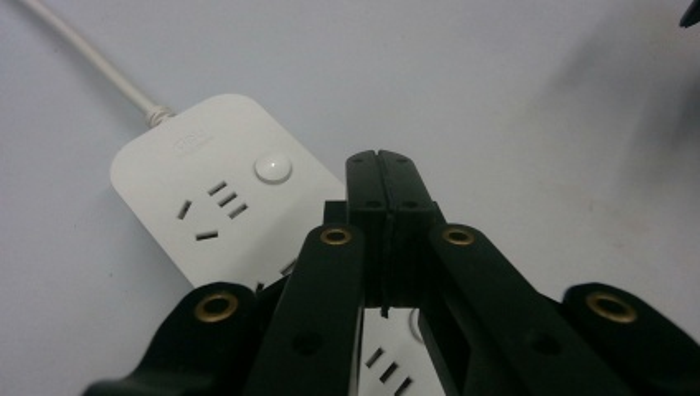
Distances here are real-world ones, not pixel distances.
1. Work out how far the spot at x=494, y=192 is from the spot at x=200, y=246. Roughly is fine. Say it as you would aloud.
Fifteen centimetres.
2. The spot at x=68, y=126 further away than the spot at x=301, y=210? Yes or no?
Yes.
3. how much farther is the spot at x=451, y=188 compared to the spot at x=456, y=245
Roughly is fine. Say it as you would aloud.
Twelve centimetres.
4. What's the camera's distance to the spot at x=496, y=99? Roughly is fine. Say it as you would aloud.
Twenty-three centimetres.
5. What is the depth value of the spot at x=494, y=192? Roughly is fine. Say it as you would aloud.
Twenty centimetres.
